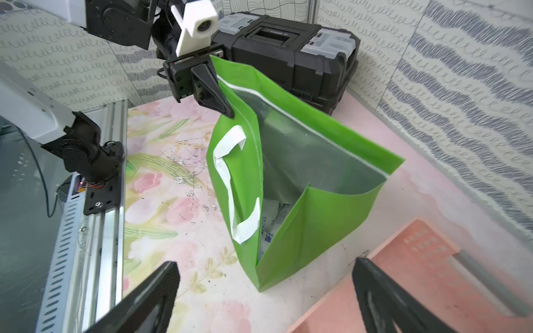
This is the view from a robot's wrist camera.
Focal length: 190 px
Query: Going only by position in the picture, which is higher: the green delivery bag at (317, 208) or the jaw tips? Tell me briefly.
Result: In the picture, the green delivery bag at (317, 208) appears higher than the jaw tips.
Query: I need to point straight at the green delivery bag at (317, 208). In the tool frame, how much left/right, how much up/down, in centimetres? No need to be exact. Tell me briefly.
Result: Shift 5 cm right and 3 cm down.
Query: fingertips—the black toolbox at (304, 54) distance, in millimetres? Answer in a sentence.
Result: The separation between the fingertips and the black toolbox at (304, 54) measures 434 mm.
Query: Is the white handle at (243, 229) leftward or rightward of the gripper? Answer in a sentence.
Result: The side of the gripper that the white handle at (243, 229) is on is the left.
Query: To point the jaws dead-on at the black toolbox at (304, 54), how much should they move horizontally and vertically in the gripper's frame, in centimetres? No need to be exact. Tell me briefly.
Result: Go 9 cm right and 10 cm up.
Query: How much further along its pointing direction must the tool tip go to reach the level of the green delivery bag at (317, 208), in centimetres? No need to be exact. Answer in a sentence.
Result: Ignoring sideways offset, the green delivery bag at (317, 208) is ahead of the fingertips along the tool axis by 8 cm.
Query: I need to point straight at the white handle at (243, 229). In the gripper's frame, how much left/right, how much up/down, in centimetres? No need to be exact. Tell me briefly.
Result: Go 3 cm left and 11 cm down.
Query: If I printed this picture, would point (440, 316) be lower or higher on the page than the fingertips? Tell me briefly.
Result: Point (440, 316) is lower in the picture.
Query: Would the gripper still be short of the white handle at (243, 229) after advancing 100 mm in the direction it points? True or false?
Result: True
